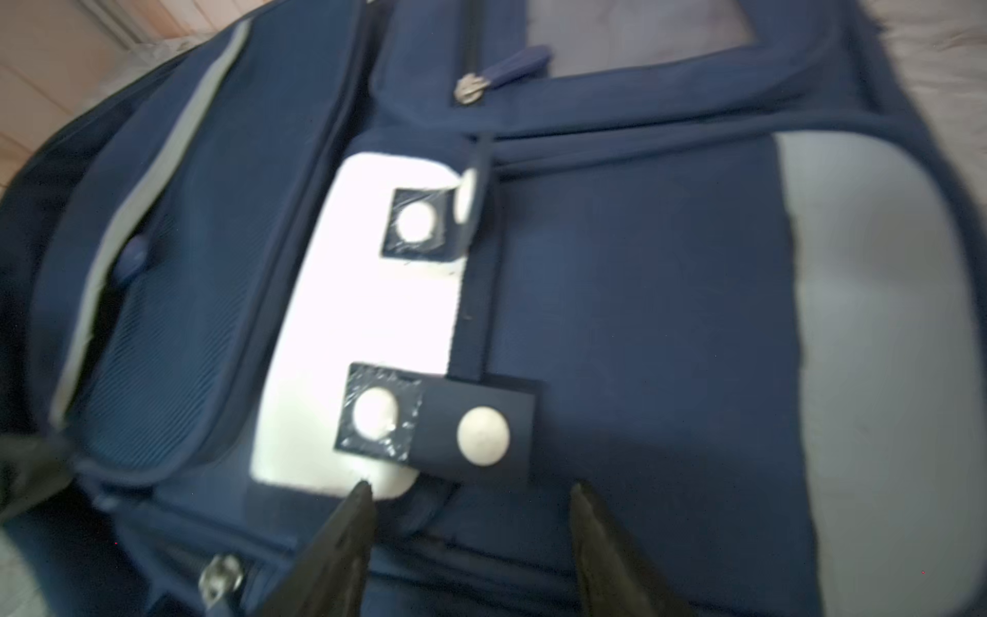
up or down, tool frame, gripper line to the zipper at (532, 58), how far
No need to be exact. Answer: 11 centimeters up
If the gripper moves 20 centimeters in the direction it points, is it still short of the zipper at (532, 58), or not? Answer: No
What is the lateral distance, with direction, from the gripper tips to the zipper at (532, 58)? No need to be exact. Answer: 3 centimeters to the right
In this picture, the bag at (635, 277) is left of the gripper or right? Answer: Right
From the hand camera, give the bag at (635, 277)'s vertical offset from the gripper centerline. No need to be exact. Answer: 4 centimeters up
Estimate the distance between the camera and the bag at (635, 277). No need to be exact. Answer: About 11 centimeters
